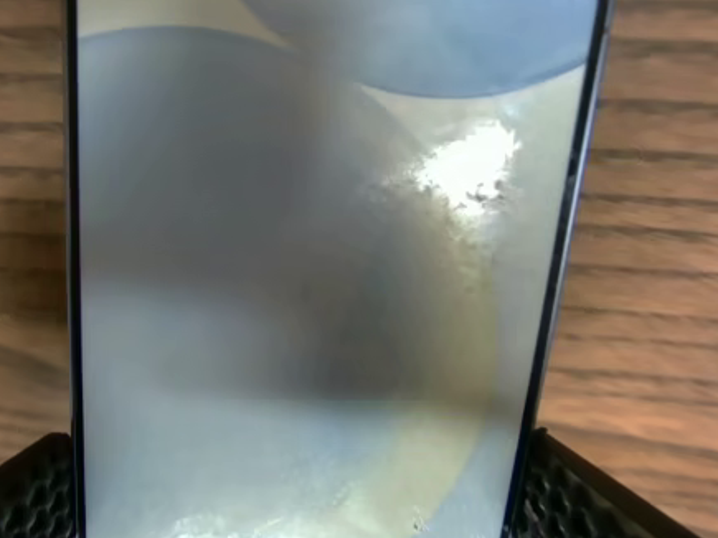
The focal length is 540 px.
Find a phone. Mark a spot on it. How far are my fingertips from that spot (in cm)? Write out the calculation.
Where the fingertips would meet: pixel (276, 465), depth ≈ 9.5 cm
Phone: pixel (330, 124), depth ≈ 7.8 cm
Forward = object depth - fingertip depth = 7.8 - 9.5 = -1.7 cm
Right of the fingertips ≈ 0.8 cm
Down from the fingertips ≈ -5.6 cm
Straight-line distance = √(forward² + right² + down²) = √((-1.7)² + 0.8² + (-5.6)²) = 5.9 cm
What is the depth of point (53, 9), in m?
0.083
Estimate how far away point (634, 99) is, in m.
0.090
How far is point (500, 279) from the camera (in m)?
0.082
